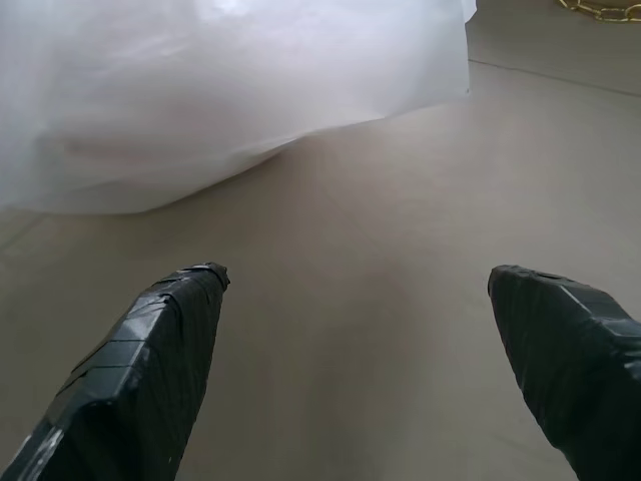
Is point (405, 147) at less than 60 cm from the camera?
Yes
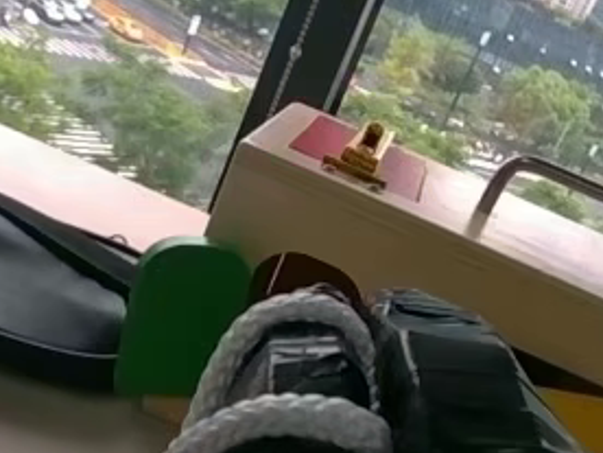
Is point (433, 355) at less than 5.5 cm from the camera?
No
